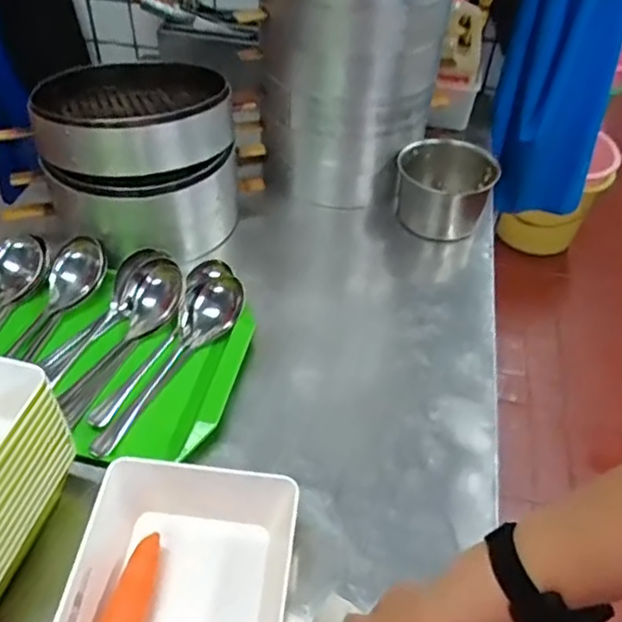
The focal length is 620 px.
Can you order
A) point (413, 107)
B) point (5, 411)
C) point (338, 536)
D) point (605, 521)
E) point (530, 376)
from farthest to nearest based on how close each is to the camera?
point (530, 376), point (413, 107), point (338, 536), point (5, 411), point (605, 521)

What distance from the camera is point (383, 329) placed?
0.855 m

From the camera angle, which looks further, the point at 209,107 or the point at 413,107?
the point at 413,107

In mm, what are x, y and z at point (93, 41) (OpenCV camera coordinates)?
(-465, -575, 1321)

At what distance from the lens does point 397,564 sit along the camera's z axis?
649 mm

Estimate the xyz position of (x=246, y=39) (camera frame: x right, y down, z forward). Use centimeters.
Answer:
(-11.6, -48.4, 111.1)

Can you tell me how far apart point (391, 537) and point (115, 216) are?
1.791 feet

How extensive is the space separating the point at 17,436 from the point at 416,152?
2.324 feet

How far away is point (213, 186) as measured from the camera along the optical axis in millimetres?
878

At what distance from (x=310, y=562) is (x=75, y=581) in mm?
230

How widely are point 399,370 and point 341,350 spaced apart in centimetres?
8.1

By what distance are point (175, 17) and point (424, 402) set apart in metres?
0.878

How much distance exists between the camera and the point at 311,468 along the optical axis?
0.717 m

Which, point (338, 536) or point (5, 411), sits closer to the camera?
point (5, 411)

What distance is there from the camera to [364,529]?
67.5cm

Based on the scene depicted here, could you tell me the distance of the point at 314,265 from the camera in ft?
3.391

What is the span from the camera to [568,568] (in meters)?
0.398

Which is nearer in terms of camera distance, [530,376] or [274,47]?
[274,47]

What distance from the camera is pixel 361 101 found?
890 mm

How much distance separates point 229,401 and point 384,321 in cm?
24.7

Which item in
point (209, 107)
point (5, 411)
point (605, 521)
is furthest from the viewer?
point (209, 107)

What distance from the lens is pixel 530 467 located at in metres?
1.689

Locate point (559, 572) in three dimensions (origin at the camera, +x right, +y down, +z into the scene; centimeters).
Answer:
(15.9, 16.8, 40.2)
